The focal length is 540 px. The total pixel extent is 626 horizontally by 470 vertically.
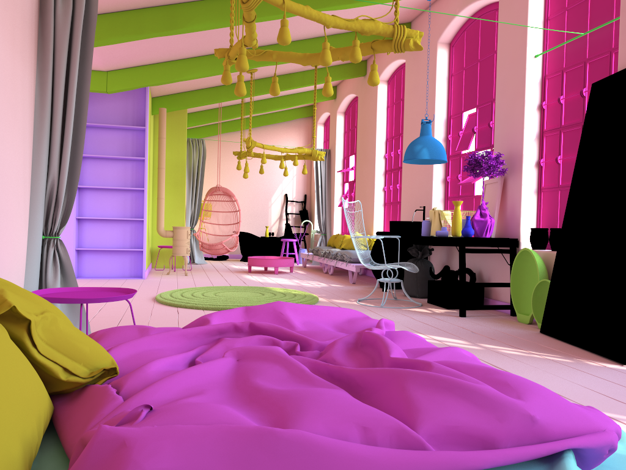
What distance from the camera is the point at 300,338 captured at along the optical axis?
220 centimetres

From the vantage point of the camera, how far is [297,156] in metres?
9.79

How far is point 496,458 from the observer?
54.5 inches

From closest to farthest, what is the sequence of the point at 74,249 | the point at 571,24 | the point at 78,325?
the point at 78,325
the point at 571,24
the point at 74,249

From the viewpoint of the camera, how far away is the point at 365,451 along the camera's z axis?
4.21 ft

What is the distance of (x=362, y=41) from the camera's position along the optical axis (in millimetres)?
8305

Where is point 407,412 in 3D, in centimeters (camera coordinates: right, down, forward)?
(26, 47, 150)

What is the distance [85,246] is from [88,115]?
203 centimetres

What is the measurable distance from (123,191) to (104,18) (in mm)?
3442

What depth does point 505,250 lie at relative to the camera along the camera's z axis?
5681 millimetres

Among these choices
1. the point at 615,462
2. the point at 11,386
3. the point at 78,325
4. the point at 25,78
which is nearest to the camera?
the point at 11,386

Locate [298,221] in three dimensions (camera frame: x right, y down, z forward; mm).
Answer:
(-386, -537, 14555)

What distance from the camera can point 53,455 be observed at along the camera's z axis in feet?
4.92

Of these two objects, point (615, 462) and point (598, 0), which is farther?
point (598, 0)

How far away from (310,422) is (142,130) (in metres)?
7.99

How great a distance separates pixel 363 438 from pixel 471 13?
6.93m

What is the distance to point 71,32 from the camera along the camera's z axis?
155 inches

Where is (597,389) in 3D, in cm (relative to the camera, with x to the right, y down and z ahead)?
(161, 84, 307)

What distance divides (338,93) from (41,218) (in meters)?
9.39

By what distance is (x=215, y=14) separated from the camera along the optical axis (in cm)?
578

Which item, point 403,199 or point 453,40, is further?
point 403,199

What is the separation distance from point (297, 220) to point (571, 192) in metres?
10.2

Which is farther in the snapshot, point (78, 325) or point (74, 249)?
point (74, 249)
